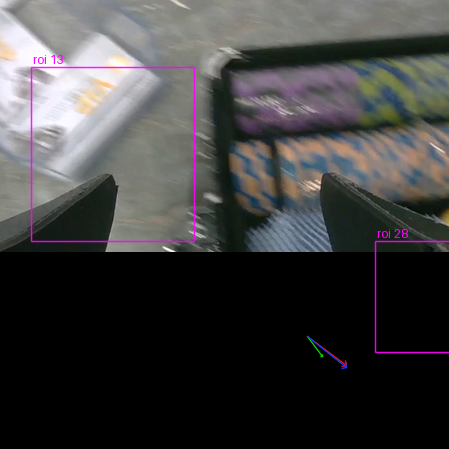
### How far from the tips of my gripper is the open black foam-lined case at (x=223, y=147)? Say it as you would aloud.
four centimetres

